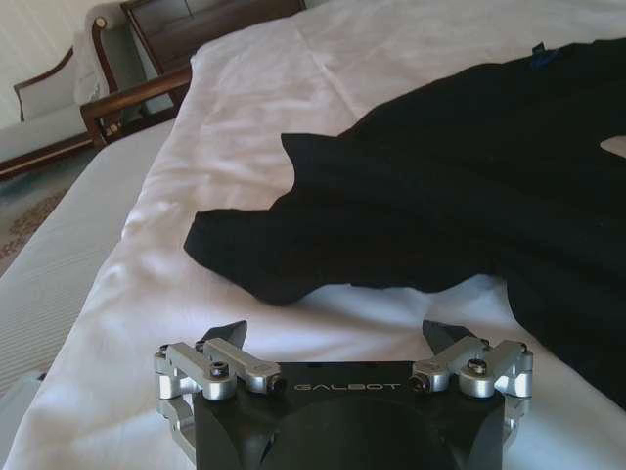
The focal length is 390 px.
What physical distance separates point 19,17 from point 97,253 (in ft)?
10.409

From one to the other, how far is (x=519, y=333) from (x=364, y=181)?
128mm

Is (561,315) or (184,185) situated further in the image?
(184,185)

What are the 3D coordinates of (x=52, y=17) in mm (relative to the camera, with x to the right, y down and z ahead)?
(-1952, -1663, 2856)

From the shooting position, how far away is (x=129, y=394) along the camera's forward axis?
0.230 m

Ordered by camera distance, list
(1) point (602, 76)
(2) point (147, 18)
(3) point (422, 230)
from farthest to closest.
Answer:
1. (2) point (147, 18)
2. (1) point (602, 76)
3. (3) point (422, 230)

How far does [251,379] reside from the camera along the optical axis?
0.124 m

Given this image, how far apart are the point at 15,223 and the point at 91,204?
1926mm

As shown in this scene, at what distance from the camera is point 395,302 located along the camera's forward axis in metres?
0.224

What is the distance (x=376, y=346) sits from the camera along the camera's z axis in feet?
0.687

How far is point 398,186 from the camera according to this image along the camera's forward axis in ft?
0.788

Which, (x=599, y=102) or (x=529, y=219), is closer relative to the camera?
(x=529, y=219)

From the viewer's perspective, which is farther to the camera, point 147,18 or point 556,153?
point 147,18

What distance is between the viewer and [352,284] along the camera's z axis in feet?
0.732

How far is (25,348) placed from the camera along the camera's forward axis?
584 millimetres

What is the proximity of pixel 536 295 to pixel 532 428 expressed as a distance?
0.062 m

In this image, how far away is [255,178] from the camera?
40.0 cm

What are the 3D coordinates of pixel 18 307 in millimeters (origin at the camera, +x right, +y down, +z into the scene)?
(-528, 120, 682)

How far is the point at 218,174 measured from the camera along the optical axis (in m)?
0.437

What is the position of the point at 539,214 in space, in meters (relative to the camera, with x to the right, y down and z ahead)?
(0.115, -0.013, 0.196)

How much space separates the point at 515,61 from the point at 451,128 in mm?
107

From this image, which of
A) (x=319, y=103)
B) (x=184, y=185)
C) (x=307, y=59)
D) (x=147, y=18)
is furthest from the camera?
(x=147, y=18)

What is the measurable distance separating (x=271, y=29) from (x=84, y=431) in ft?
3.790
